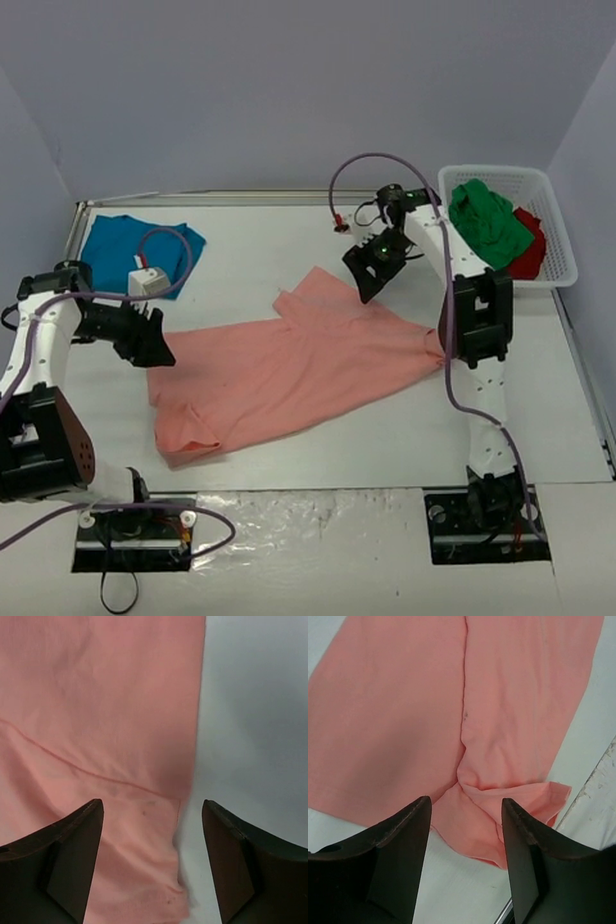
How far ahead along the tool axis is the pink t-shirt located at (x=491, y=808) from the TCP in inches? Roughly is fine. 3
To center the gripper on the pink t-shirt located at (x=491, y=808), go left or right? right
